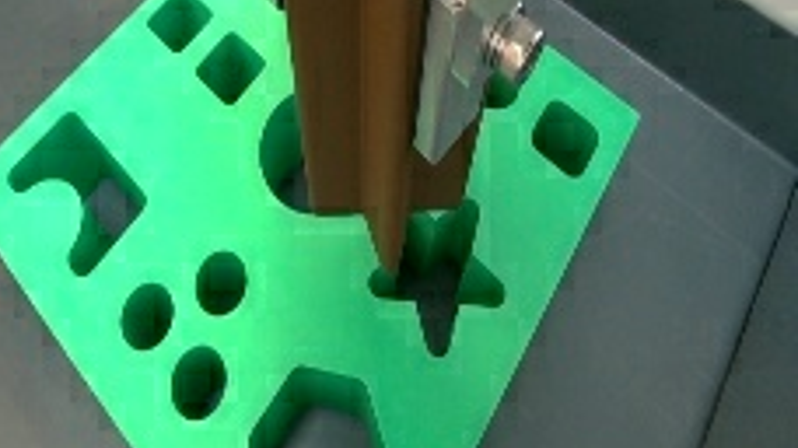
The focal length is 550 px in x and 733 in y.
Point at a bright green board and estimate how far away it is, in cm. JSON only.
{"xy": [176, 106], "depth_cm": 26.7}
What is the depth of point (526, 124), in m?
0.259
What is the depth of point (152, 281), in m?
0.231
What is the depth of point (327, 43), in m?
0.141
